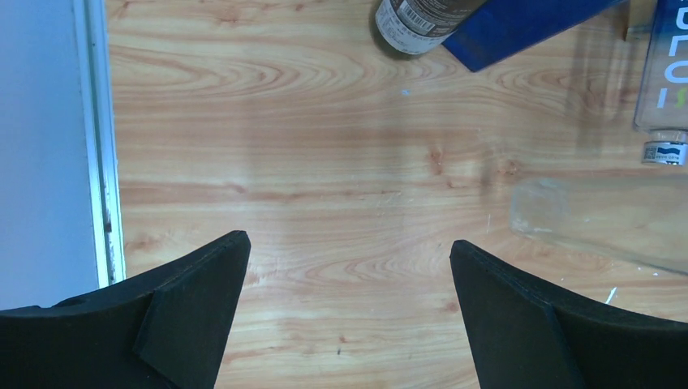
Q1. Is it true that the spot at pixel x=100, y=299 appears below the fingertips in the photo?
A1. Yes.

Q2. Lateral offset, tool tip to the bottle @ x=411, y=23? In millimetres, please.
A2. Right 45mm.

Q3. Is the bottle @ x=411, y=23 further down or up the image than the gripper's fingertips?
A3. Up.

